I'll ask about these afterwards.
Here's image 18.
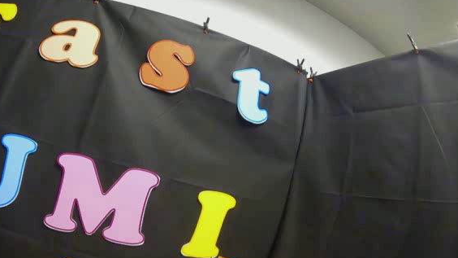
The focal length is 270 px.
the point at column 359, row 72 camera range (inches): 46.3
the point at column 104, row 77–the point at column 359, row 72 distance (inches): 46.0
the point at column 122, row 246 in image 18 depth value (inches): 29.5
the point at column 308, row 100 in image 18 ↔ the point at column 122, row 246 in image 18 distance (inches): 47.2
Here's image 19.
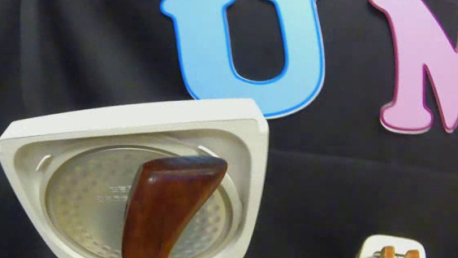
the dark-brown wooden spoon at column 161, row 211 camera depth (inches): 3.4
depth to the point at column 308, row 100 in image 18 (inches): 55.2
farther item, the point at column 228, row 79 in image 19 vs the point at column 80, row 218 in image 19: point at column 228, row 79 in image 19
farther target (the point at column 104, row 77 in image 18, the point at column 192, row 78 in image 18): point at column 192, row 78 in image 18
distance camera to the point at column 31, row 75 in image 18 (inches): 28.8
